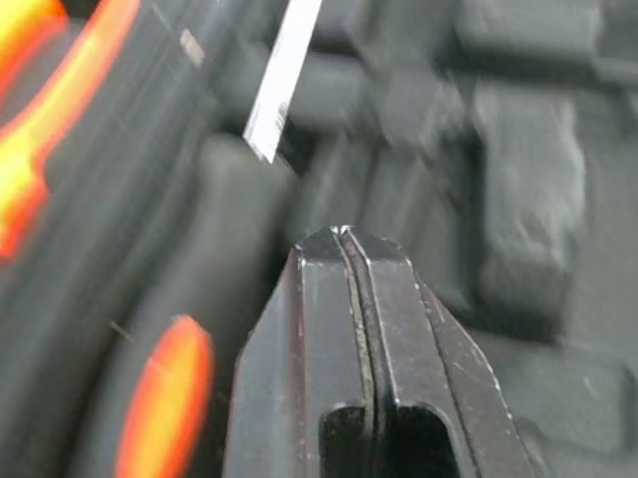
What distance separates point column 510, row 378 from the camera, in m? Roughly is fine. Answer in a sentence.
The camera is 0.11 meters from point column 510, row 378.
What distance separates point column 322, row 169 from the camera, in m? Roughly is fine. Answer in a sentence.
The camera is 0.12 meters from point column 322, row 169.
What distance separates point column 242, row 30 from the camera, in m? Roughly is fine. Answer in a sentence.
The camera is 0.14 meters from point column 242, row 30.
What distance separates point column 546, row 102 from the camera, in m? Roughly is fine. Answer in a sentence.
The camera is 0.12 meters from point column 546, row 102.
